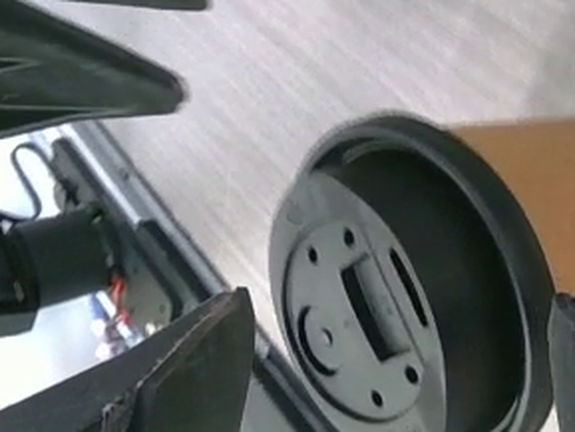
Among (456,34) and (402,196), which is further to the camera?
(456,34)

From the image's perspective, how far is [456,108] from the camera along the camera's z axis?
11.01 inches

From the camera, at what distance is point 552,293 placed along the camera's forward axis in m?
0.155

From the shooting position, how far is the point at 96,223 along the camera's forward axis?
0.583 m

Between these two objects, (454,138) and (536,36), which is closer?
(454,138)

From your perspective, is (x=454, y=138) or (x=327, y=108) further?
(x=327, y=108)

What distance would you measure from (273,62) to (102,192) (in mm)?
263

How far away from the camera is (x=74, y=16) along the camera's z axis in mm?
575

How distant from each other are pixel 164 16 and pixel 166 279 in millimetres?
174

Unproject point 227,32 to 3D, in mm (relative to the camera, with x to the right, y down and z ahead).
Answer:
(-29, -93, 405)

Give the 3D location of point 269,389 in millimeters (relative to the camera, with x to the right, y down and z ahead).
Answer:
(-9, 102, 467)

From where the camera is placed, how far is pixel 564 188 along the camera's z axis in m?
0.177

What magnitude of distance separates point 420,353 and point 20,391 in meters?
0.922

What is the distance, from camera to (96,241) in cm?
57.8

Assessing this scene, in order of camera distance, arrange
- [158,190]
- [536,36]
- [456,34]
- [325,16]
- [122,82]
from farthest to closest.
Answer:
[158,190]
[325,16]
[456,34]
[536,36]
[122,82]

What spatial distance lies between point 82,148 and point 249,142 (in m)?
0.241

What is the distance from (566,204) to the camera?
17.4 cm

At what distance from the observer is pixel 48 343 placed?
83.9cm

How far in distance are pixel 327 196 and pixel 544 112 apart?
0.105 m

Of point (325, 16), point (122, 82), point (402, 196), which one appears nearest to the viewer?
point (402, 196)

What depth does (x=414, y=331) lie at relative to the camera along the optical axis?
0.163 m

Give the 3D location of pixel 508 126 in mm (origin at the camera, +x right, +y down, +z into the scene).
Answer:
(57, -23, 197)

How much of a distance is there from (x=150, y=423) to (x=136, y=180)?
46.6cm
